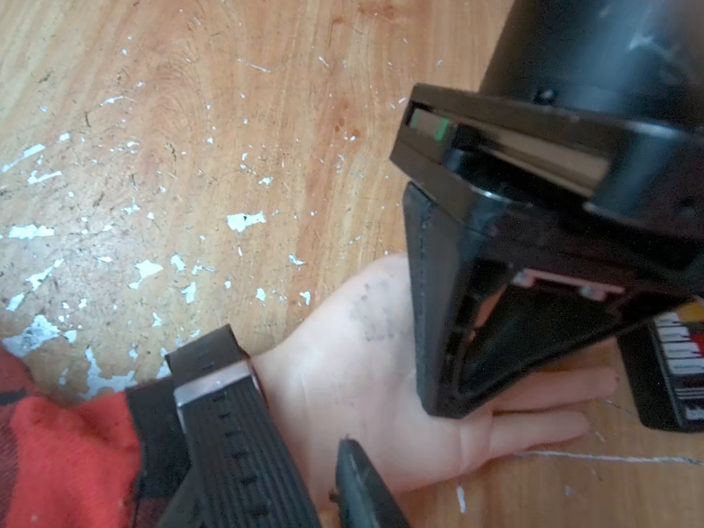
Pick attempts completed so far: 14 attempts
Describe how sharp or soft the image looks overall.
Slightly soft and grainy
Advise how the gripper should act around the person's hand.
Move slowly and avoid pinching or pressing on the hand.
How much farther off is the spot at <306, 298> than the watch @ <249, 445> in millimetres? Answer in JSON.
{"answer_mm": 100}
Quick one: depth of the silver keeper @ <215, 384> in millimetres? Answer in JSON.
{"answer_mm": 97}
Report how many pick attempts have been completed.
14 attempts
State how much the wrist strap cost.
I can't tell the strap's price from a photo.
